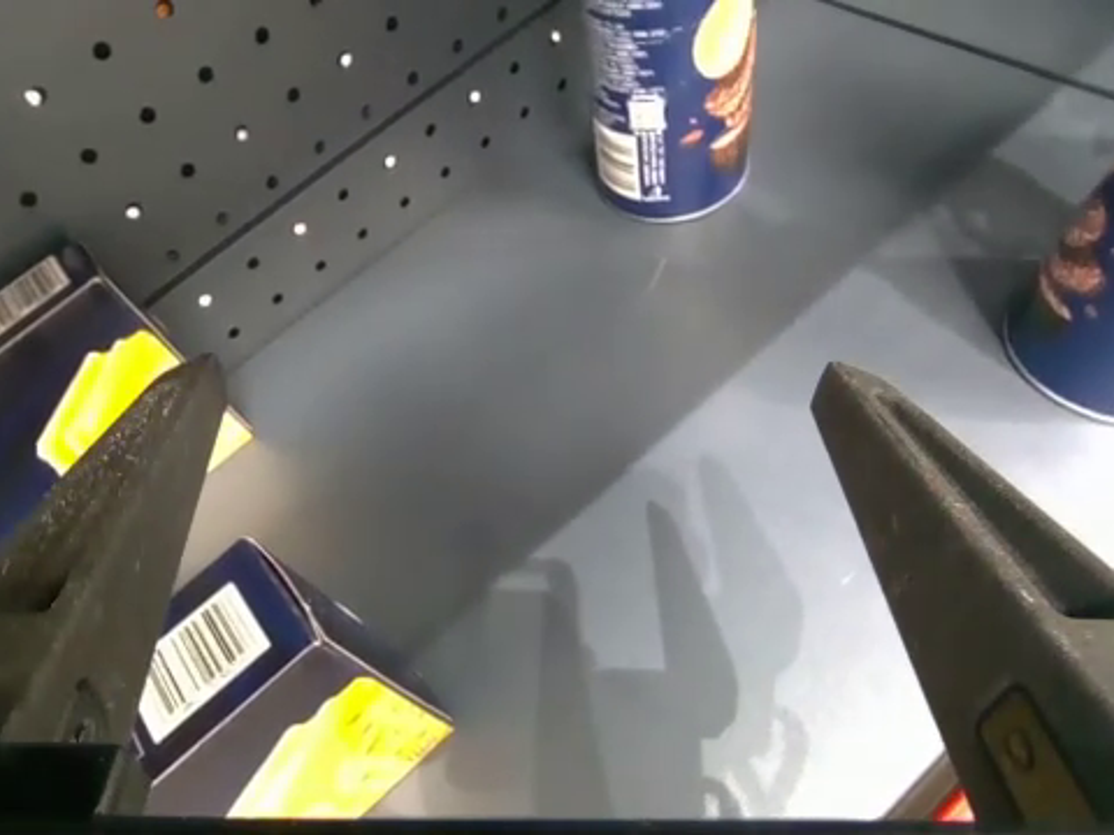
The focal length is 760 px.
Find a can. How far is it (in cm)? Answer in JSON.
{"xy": [674, 49], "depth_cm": 26.9}
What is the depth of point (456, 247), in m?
0.350
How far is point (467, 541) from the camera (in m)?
0.273
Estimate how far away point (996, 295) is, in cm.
26.7
